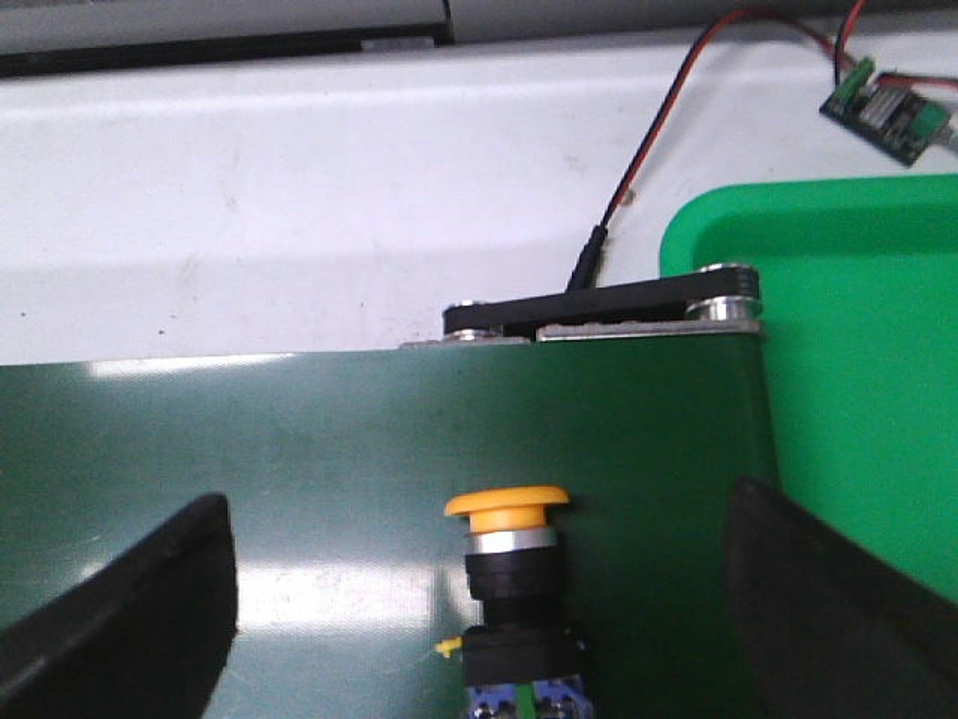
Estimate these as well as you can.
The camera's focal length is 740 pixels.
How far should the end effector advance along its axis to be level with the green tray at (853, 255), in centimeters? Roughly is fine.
Close to 22 cm.
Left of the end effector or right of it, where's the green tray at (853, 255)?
Right, as far as I can tell.
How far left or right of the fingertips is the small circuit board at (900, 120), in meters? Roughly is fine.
For the small circuit board at (900, 120): 0.19 m to the right.
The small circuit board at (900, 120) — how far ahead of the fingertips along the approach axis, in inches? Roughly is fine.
Estimated 10 in.
